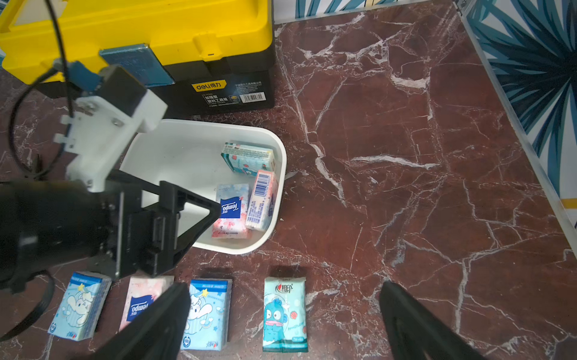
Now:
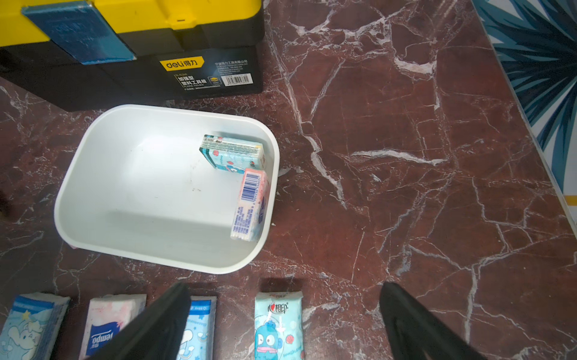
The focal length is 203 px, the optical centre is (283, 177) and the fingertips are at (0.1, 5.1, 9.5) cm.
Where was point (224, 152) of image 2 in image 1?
[241, 156]
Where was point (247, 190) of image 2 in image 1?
[259, 187]
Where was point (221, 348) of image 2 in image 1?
[235, 324]
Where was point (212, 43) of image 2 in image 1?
[234, 69]
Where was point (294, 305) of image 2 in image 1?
[297, 286]
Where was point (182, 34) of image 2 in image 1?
[211, 64]
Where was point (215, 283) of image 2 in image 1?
[231, 269]
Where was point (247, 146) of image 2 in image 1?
[260, 151]
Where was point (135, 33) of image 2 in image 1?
[176, 64]
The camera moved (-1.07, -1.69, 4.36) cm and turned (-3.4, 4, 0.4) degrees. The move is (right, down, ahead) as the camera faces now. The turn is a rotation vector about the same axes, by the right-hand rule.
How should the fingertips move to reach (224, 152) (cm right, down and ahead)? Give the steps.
Same point in image 1: (241, 156)
Lens distortion: small
With the camera's turn undone = (241, 156) rotated by (3.4, -4, -0.4) degrees = (225, 144)
Parallax in y = 144 - 152 = -8 px, too small to triangulate
Depth by eye ≈ 24.4 cm
Right of the camera ≈ -7.1 cm
Down from the camera ≈ -2.8 cm
From the fingertips = (right, down, depth) - fingertips = (-7.1, -2.8, 24.4) - (0.1, 5.1, 9.5) = (-7.2, -7.9, 14.9) cm
Would the fingertips close on that exact spot? no
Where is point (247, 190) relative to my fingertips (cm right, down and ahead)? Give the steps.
Same point in image 1: (259, 187)
Lens distortion: small
With the camera's turn undone = (259, 187) rotated by (3.4, -4, -0.4) degrees = (245, 175)
Parallax in y = 175 - 190 = -15 px
Pixels from centre = 175 - 177 = -2 px
Depth = (focal length · move down - pixels from centre · move ahead) / parallax = (203 · (-1.69) - (-2) · 4.36) / (-15) = (-343.07 - (-8.72)) / (-15) = -334.35 / (-15) = 22.3 cm
Right of the camera = (x - centre x) · depth / focal length = (247 - 283) · 22.3 / 203 = -4.0 cm
Down from the camera = (y - centre y) · depth / focal length = (190 - 177) · 22.3 / 203 = 1.4 cm
From the fingertips = (right, down, depth) - fingertips = (-4.0, 1.4, 22.3) - (0.1, 5.1, 9.5) = (-4.1, -3.7, 12.8) cm
Would the fingertips close on that exact spot? no
